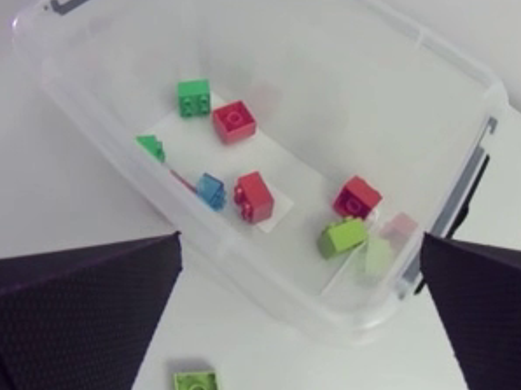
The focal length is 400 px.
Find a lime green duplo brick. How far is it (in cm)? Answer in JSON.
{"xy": [347, 233], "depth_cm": 31.0}
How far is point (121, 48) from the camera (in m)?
0.297
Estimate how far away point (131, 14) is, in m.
0.287
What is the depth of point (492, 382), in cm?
6.4
